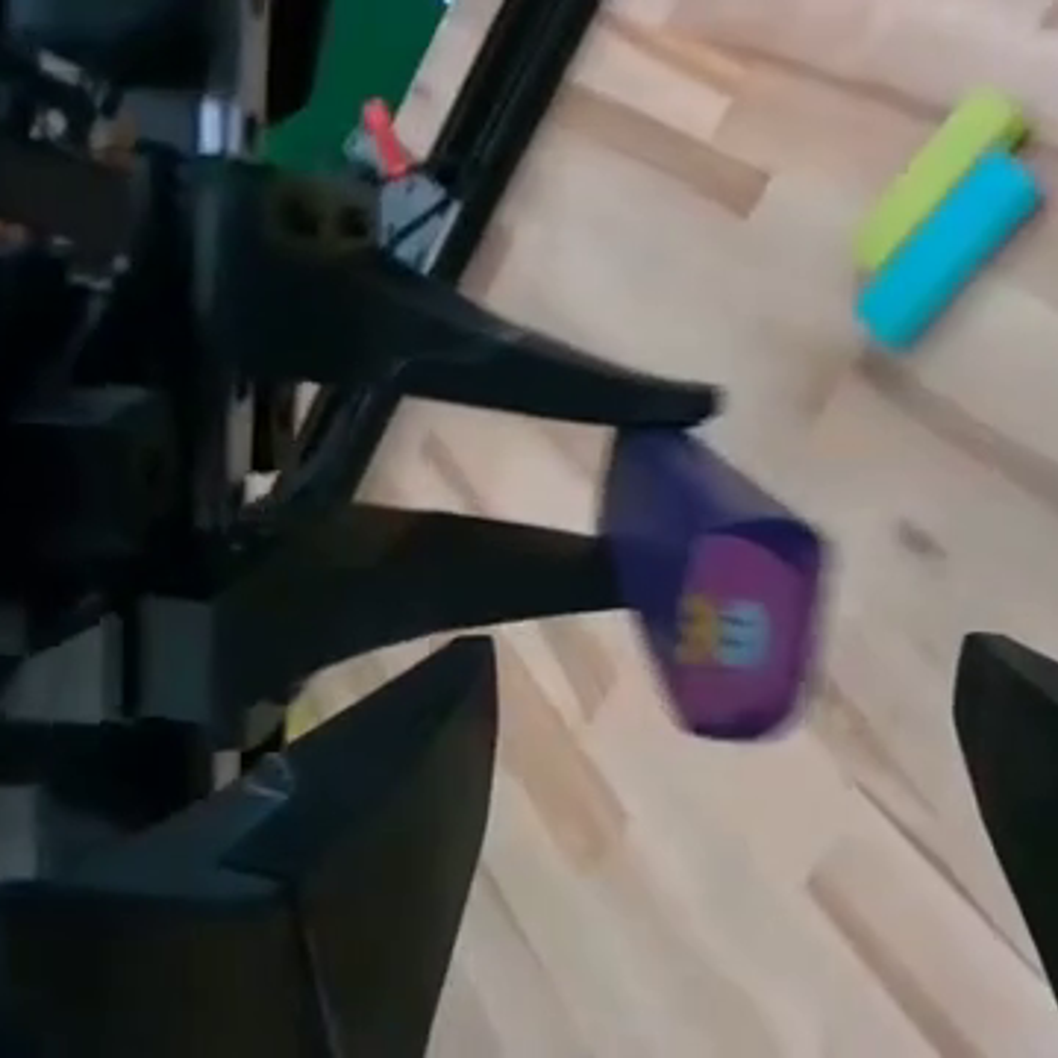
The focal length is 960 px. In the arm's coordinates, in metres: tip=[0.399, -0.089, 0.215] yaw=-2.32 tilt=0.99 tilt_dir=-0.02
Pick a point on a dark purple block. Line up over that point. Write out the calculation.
Dark purple block: pixel (718, 553)
Where the gripper would land: (751, 683)
Error right in the picture ≈ 0.007 m (measured parallel to the ground, though from here the point appears left of the landing spot)
Error up in the picture ≈ 0.011 m
Picture right, in the arm's axes = (cos(yaw), sin(yaw)) = (cos(-2.32), sin(-2.32)) = (-0.681, -0.732)
Picture up, in the arm's axes = (-sin(yaw), cos(yaw)) = (0.732, -0.681)
Move = error right · picture right + error up · picture up = 0.007 · (-0.681, -0.732) + 0.011 · (0.732, -0.681) = (0.003, -0.013) m
New position = tip + move = (0.399, -0.089) + (0.003, -0.013) = (0.402, -0.102) m
Length of the move = √(0.003² + (-0.013)²) = 0.013 m
Lined up before moving (within 0.02 m)? 0.013 < 0.02, so yes
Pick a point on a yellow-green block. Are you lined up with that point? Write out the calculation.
Yellow-green block: pixel (980, 130)
Where the gripper would land: (751, 683)
Error right in the picture ≈ -0.051 m (measured parallel to the ground, though from here the point appears right of the landing spot)
Error up in the picture ≈ 0.227 m
Picture right, in the arm's axes = (cos(yaw), sin(yaw)) = (cos(-2.32), sin(-2.32)) = (-0.681, -0.732)
Picture up, in the arm's axes = (-sin(yaw), cos(yaw)) = (0.732, -0.681)
Move = error right · picture right + error up · picture up = -0.051 · (-0.681, -0.732) + 0.227 · (0.732, -0.681) = (0.201, -0.117) m
New position = tip + move = (0.399, -0.089) + (0.201, -0.117) = (0.600, -0.206) m
Length of the move = √(0.201² + (-0.117)²) = 0.233 m
Lined up (within 0.02 m)? 0.233 ≥ 0.02, so no
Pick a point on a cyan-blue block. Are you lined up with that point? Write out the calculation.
Cyan-blue block: pixel (994, 201)
Where the gripper would land: (751, 683)
Error right in the picture ≈ -0.050 m (measured parallel to the ground, though from here the point appears right of the landing spot)
Error up in the picture ≈ 0.196 m
Picture right, in the arm's axes = (cos(yaw), sin(yaw)) = (cos(-2.32), sin(-2.32)) = (-0.681, -0.732)
Picture up, in the arm's axes = (-sin(yaw), cos(yaw)) = (0.732, -0.681)
Move = error right · picture right + error up · picture up = -0.050 · (-0.681, -0.732) + 0.196 · (0.732, -0.681) = (0.178, -0.097) m
New position = tip + move = (0.399, -0.089) + (0.178, -0.097) = (0.577, -0.186) m
Length of the move = √(0.178² + (-0.097)²) = 0.203 m
Lined up (within 0.02 m)? 0.203 ≥ 0.02, so no
